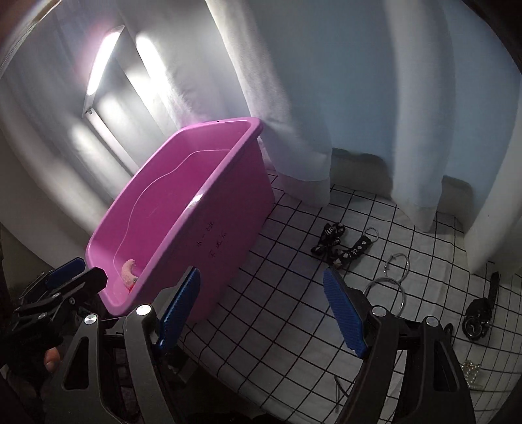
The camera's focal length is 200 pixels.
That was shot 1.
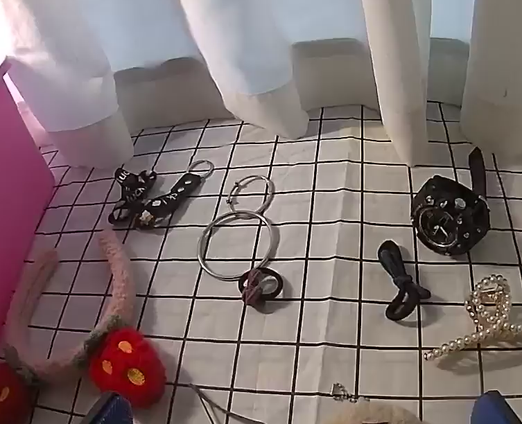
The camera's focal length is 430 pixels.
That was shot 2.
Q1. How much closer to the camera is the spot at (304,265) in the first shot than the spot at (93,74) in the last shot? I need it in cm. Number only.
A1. 10

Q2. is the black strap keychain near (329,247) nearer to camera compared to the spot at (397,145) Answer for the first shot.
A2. No.

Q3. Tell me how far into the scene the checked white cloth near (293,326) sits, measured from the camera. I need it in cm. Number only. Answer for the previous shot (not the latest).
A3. 28

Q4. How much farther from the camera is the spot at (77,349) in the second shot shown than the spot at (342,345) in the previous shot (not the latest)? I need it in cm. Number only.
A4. 8

